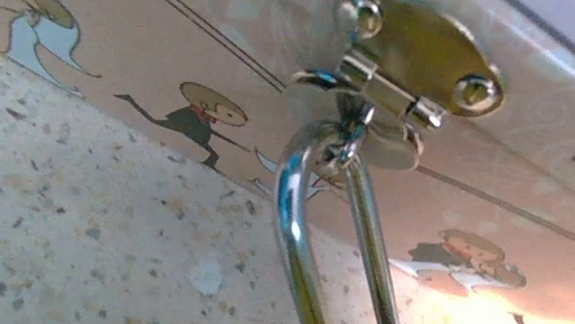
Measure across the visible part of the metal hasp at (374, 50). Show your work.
Actual size ≈ 2.0 cm
Edge pixels: (334, 7), (441, 122)
Apparent size = √((441 - 334)² + (122 - 7)²) = 157 px
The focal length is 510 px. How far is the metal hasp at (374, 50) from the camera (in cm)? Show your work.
Depth = focal length × actual size / apparent size = 510 × 2.0 / 157 = 6.5 cm
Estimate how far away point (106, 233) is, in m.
0.110
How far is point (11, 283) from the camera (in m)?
0.101
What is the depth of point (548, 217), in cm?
8.2
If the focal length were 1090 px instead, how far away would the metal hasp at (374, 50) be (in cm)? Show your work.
Depth = focal length × actual size / apparent size = 1090 × 2.0 / 157 = 13.9 cm
